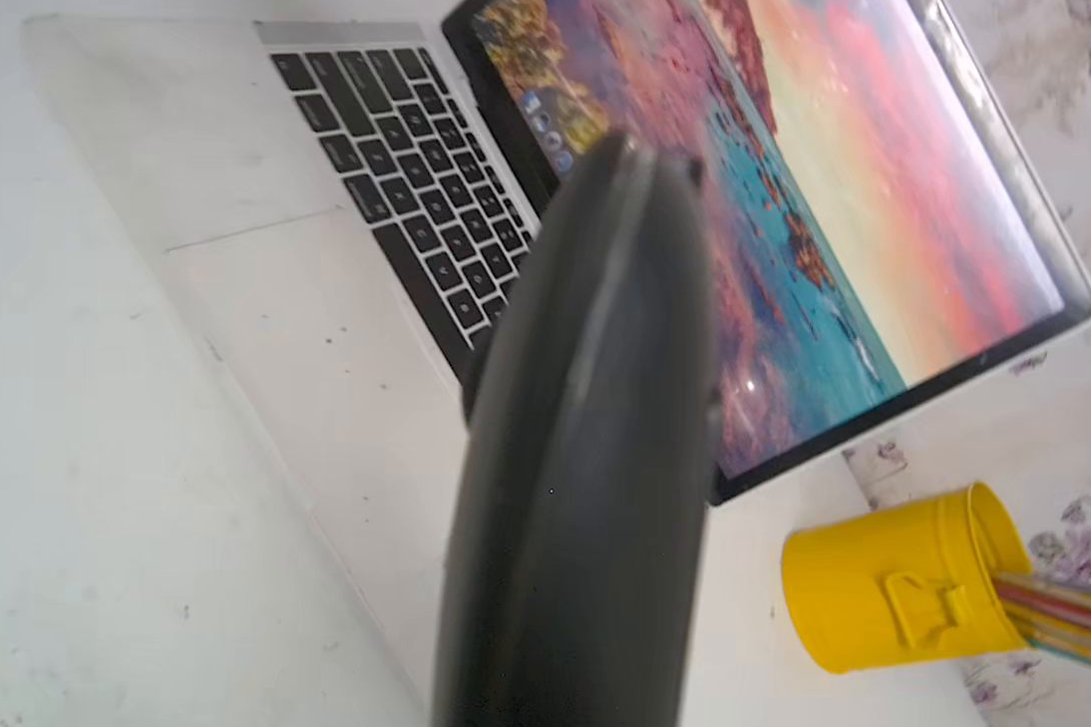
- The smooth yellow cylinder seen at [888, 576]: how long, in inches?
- around 5.8 inches
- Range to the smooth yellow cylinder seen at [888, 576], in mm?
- Approximately 383 millimetres.
